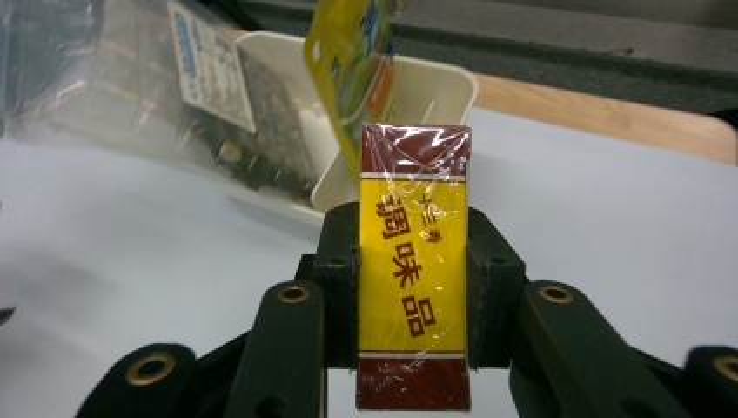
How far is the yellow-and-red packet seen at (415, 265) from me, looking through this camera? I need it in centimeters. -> It's roughly 8.8 centimeters from the lens.
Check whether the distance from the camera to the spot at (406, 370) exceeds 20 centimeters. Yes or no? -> No.
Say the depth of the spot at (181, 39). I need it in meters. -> Somewhere near 0.260 meters.
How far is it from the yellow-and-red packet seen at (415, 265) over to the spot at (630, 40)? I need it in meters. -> Approximately 1.531 meters.
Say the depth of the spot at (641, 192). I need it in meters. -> Roughly 0.325 meters from the viewpoint.
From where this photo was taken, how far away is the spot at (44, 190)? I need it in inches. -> Close to 16.5 inches.
